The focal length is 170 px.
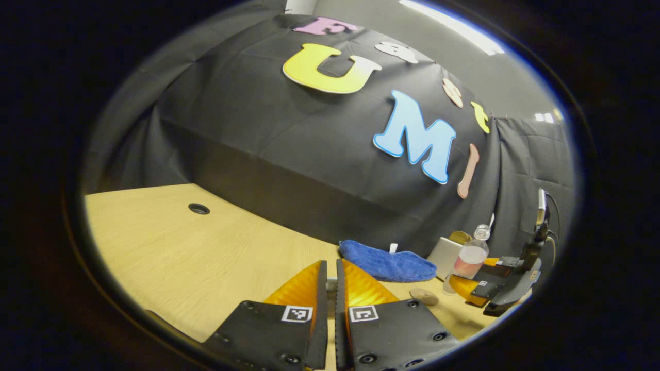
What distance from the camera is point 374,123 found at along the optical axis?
0.498m

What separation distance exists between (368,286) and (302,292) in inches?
1.71

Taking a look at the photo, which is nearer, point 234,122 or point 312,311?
point 312,311

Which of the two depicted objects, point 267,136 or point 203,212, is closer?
point 203,212

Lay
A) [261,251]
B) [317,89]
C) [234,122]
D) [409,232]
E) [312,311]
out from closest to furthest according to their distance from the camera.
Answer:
[312,311]
[261,251]
[234,122]
[317,89]
[409,232]

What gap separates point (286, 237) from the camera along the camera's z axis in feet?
1.363

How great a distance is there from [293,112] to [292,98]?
0.058 m

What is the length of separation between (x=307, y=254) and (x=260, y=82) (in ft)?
2.023

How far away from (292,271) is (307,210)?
24.5 cm

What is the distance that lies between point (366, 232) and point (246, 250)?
1.270 feet

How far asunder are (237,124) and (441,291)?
865mm

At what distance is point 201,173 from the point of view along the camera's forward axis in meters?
0.413

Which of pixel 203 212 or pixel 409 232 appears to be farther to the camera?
pixel 409 232

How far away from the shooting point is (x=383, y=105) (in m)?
0.499

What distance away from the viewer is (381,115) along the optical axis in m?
0.501

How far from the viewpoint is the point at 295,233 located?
1.552 feet

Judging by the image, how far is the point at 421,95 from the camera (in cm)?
52.8

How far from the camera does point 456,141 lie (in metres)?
0.577

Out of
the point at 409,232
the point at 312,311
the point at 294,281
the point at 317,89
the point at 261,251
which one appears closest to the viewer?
the point at 312,311

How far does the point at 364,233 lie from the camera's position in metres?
0.526

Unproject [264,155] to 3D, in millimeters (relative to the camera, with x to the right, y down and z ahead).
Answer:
(-192, -114, 444)

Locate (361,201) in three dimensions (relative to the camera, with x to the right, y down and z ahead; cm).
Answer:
(9.8, 3.9, 51.1)

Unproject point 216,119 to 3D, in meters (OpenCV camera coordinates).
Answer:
(-0.368, -0.262, 0.395)
